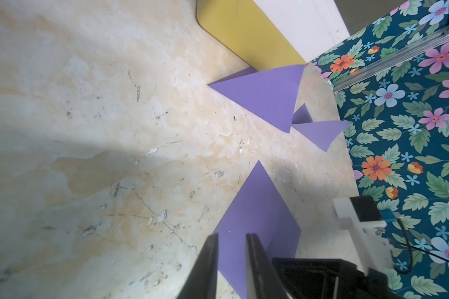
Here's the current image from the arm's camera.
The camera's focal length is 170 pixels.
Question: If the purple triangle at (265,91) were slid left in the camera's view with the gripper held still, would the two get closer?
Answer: yes

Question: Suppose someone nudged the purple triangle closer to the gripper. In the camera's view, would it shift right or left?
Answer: left

